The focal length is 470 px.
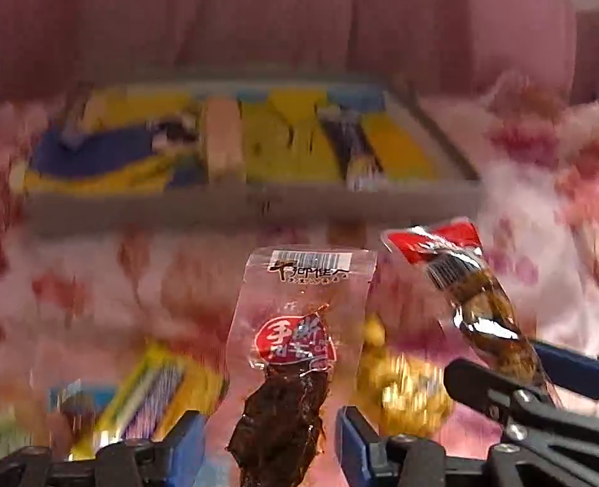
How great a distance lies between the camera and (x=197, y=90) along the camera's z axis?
50.4cm

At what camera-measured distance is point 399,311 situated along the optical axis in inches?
13.30

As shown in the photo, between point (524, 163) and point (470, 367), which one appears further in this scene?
point (524, 163)

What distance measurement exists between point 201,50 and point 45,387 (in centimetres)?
51.9

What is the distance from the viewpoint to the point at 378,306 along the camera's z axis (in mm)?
336

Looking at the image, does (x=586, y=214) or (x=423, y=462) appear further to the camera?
(x=586, y=214)

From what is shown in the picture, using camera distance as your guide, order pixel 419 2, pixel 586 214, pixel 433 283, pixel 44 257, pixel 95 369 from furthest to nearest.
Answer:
pixel 419 2
pixel 586 214
pixel 44 257
pixel 95 369
pixel 433 283

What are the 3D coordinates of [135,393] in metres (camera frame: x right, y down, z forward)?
(-0.089, 0.080, 0.235)

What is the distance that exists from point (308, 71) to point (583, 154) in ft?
1.229

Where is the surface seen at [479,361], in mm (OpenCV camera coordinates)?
(79, 49, 190)

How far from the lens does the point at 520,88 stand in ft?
1.733

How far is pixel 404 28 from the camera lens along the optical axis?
65.3 cm

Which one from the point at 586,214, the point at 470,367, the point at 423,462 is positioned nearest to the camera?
the point at 423,462

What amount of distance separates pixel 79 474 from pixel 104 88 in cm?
48.6

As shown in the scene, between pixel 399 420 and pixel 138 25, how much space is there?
590 mm

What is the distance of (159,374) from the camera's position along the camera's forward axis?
25.7cm

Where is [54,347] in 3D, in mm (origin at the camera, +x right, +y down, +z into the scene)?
(-163, 65, 277)

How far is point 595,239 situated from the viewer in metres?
0.433

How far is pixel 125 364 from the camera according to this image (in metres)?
0.282

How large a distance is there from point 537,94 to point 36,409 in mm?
616

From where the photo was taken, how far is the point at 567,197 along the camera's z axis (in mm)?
484

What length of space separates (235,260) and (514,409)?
21.9cm

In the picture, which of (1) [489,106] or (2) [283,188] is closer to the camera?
(2) [283,188]
